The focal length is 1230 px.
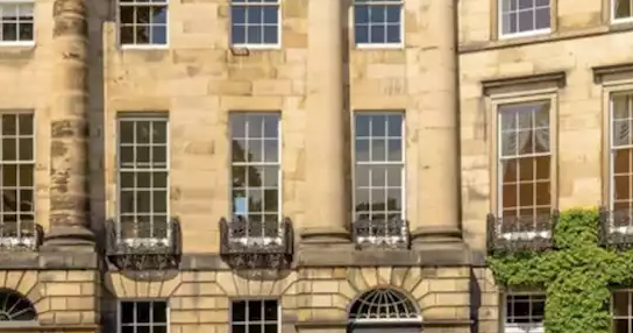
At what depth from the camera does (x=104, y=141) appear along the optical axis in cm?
2887

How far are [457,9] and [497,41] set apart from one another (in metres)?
1.21

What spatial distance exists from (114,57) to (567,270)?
37.7 ft

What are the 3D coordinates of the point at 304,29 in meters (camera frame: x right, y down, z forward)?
(-0.30, -3.25, 29.47)

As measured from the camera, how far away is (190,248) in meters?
28.9

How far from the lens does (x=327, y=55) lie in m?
28.8

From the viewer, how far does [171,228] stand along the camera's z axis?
2872cm

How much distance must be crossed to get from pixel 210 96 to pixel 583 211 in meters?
8.92

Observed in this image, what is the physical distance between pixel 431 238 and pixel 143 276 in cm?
672

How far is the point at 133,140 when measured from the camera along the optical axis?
29.1 meters

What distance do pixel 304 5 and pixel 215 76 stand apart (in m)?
2.70

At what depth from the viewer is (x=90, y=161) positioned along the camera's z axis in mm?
28669

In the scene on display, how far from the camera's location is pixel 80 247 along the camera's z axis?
27.6 meters

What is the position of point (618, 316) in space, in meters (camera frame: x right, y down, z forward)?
(6.64, 3.31, 27.92)

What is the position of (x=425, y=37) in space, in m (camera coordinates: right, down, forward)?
(2.52, -3.00, 29.16)

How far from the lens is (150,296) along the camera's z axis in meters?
28.6

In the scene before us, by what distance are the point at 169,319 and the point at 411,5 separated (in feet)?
30.6

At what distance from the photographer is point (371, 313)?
2860 centimetres
